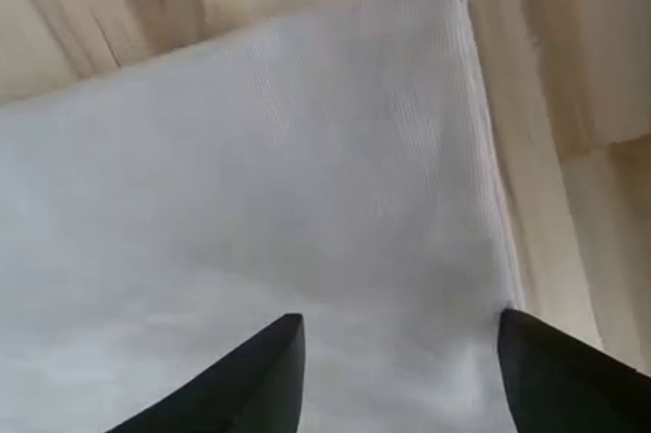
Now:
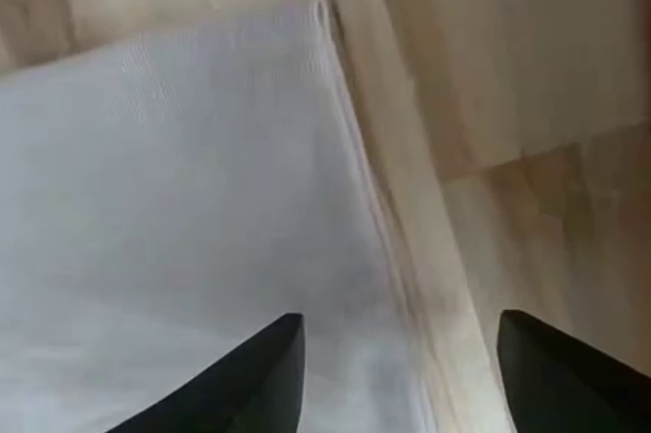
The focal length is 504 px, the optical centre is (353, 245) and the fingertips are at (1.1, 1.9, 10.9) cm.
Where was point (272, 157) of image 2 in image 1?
[396, 138]
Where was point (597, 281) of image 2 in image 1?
out of view
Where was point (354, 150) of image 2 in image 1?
[482, 131]
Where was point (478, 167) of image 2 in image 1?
[604, 143]
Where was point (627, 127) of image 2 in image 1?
out of view
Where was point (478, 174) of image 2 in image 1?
[604, 151]
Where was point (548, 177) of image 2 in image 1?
out of view
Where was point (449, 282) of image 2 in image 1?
[564, 263]
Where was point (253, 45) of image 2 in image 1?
[385, 23]
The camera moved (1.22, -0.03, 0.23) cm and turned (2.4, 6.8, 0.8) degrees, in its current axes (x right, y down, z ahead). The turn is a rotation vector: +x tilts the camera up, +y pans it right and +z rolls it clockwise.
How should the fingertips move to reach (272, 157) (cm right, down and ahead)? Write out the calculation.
Same point in image 1: (396, 138)
Lens distortion: small
Corrected for the turn = (396, 138) rotated by (-2.4, -6.8, -0.8) degrees = (335, 160)
Shift in x = 335 - 272 = 63 px
Pixels from centre = 335 - 353 = -18 px
Depth = (focal length · move right - pixels from centre · move ahead) / shift = (504 · 1.22 - (-18) · 0.23) / 63 = (614.88 - (-4.14)) / 63 = 619.02 / 63 = 9.8 cm
Right of the camera = (x - centre x) · depth / focal length = (272 - 353) · 9.8 / 504 = -1.6 cm
Down from the camera = (y - centre y) · depth / focal length = (157 - 245) · 9.8 / 504 = -1.7 cm
Offset = (right, down, depth) - fingertips = (-1.6, -1.7, 9.8) - (1.1, 1.9, 10.9) = (-2.7, -3.6, -1.1) cm
Is that point where the fingertips would close? no
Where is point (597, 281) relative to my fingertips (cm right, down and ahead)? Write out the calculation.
Same point in image 1: out of view, so can't triangulate
Depth by eye ≈ 11.6 cm
Right of the camera = (x - centre x) · depth / focal length = (597 - 353) · 11.6 / 504 = 5.6 cm
Down from the camera = (y - centre y) · depth / focal length = (281 - 245) · 11.6 / 504 = 0.8 cm
Offset = (right, down, depth) - fingertips = (5.6, 0.8, 11.6) - (1.1, 1.9, 10.9) = (4.5, -1.1, 0.7) cm
Is that point where the fingertips would close? maybe
